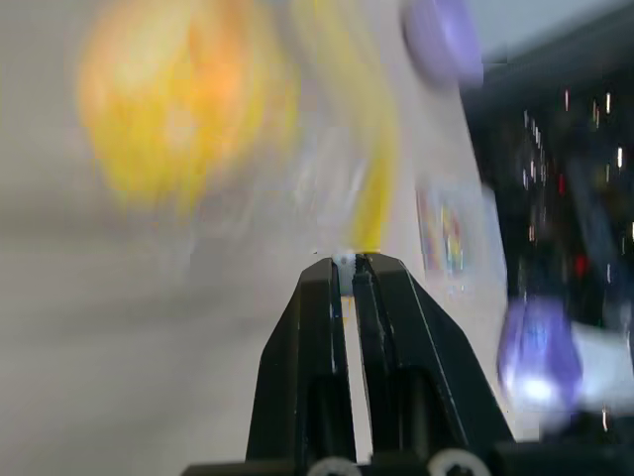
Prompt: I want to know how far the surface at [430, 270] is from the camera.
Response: ~397 mm

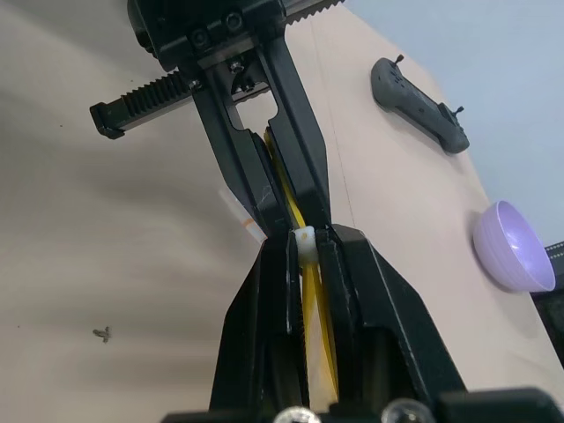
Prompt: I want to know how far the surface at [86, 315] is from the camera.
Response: ~163 mm

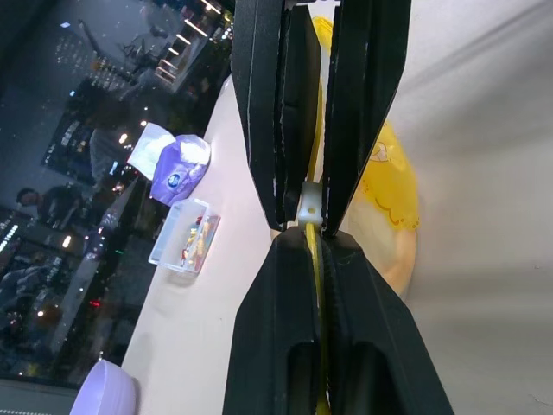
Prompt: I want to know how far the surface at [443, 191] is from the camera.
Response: ~200 mm

